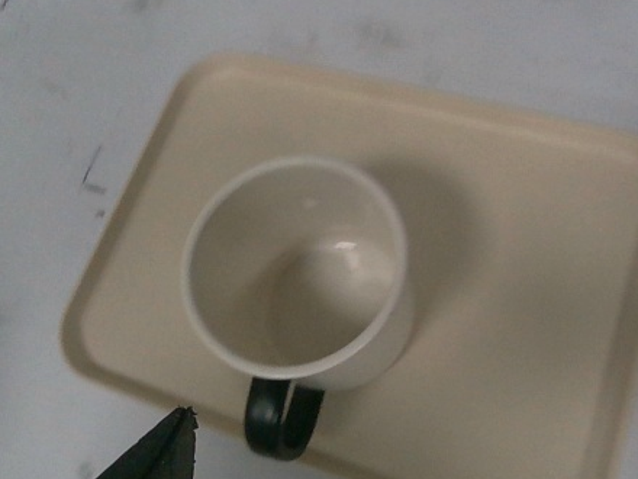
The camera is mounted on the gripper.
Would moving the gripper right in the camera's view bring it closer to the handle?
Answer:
No.
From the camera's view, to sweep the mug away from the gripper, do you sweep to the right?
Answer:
No.
